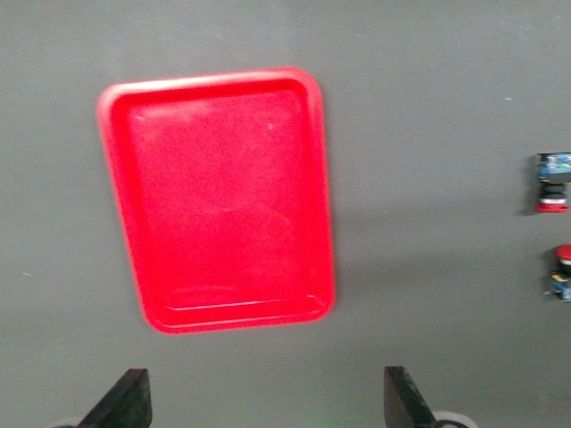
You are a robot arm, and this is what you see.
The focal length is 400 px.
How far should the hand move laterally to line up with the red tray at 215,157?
9.1 centimeters left
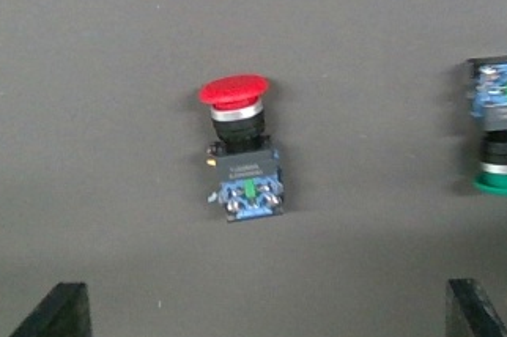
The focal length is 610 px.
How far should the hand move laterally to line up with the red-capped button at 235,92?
3.0 centimeters left
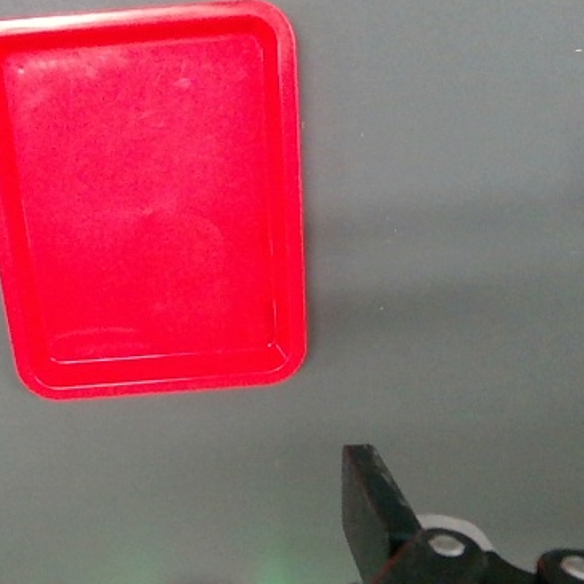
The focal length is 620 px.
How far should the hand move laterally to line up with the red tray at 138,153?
4.5 centimeters left
